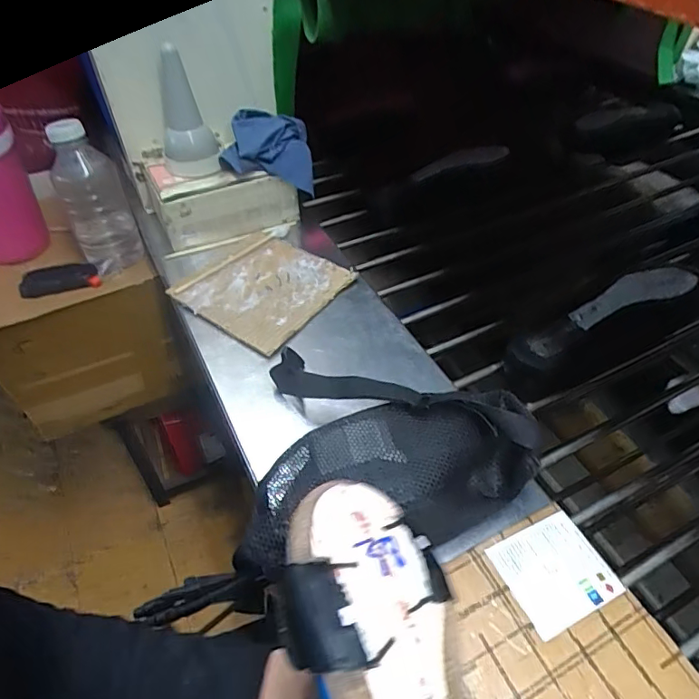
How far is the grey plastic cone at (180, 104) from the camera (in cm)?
64.3
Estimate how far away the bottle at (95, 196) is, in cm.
77.6
